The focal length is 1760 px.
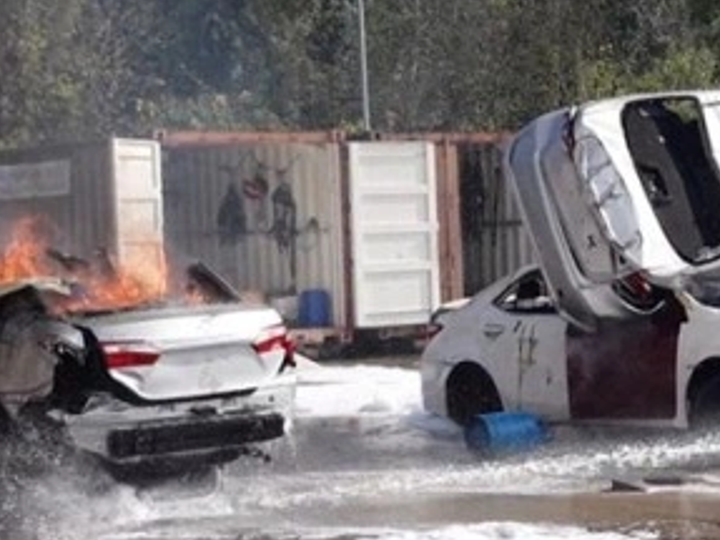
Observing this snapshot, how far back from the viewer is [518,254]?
19315 mm

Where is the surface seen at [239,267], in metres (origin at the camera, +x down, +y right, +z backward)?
(-0.03, -1.21, -18.09)

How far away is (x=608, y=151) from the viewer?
10315 millimetres

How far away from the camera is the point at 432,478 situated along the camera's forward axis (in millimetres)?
10407

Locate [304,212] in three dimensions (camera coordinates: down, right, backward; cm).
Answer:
(-58, -54, -1768)

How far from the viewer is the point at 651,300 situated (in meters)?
10.3

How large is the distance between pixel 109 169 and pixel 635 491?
25.4 ft

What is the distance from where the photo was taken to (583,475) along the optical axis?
1004 cm

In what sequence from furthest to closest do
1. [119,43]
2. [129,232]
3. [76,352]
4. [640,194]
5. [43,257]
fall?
1. [119,43]
2. [129,232]
3. [43,257]
4. [640,194]
5. [76,352]

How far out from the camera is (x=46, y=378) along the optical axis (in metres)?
8.72

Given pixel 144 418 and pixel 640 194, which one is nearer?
pixel 144 418

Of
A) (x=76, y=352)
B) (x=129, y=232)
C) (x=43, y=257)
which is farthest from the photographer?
(x=129, y=232)

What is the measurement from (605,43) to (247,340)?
15.8 metres

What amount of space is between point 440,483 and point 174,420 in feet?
6.63

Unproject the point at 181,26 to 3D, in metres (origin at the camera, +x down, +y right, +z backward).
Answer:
(-3.34, -2.43, -24.47)

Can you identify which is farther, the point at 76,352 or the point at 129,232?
the point at 129,232

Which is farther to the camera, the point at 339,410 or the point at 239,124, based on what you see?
the point at 239,124

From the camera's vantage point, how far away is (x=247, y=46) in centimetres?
2493

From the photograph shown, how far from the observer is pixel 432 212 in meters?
18.0

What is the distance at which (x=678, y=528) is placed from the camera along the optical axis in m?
8.30

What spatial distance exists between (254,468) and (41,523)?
85.7 inches

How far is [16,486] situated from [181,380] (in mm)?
934

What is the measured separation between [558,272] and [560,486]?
1.46 metres
